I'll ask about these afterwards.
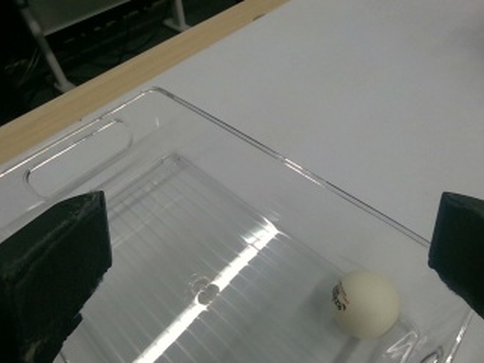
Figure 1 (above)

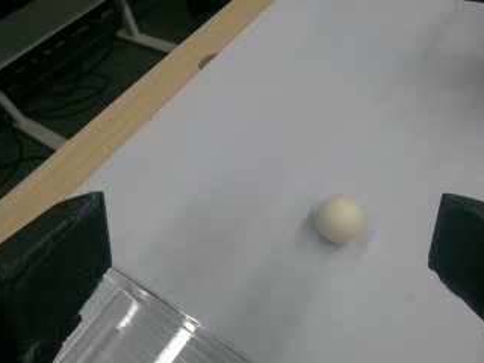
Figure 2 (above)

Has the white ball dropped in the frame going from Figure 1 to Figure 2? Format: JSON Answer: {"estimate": "no"}
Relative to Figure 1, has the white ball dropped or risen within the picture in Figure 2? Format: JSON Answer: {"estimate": "risen"}
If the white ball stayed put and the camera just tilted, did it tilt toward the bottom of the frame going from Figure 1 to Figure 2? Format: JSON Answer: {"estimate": "yes"}
